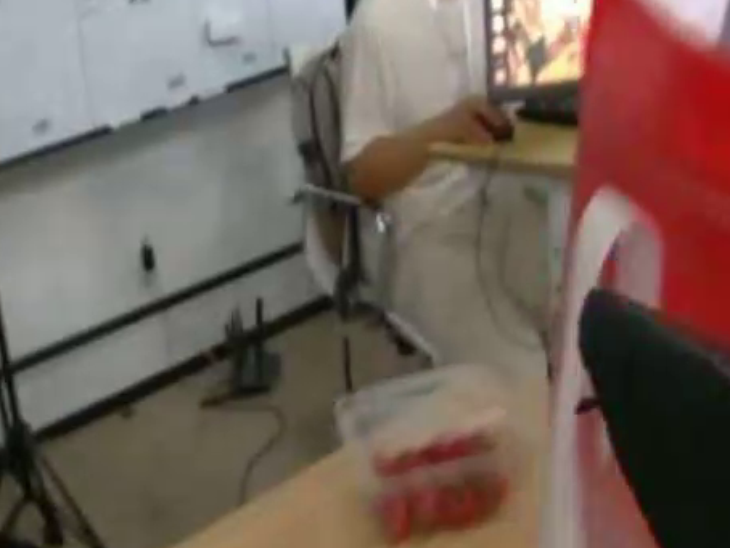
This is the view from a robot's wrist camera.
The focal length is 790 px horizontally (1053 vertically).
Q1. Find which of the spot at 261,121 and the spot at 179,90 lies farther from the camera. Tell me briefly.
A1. The spot at 261,121 is deeper.

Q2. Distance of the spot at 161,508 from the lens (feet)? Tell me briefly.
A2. I'd say 7.7 feet.

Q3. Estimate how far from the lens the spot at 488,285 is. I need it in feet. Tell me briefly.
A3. Depth: 6.3 feet.

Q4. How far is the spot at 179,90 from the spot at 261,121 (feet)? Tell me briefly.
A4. They're about 1.7 feet apart.

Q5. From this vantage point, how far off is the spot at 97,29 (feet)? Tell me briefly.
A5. About 8.2 feet.

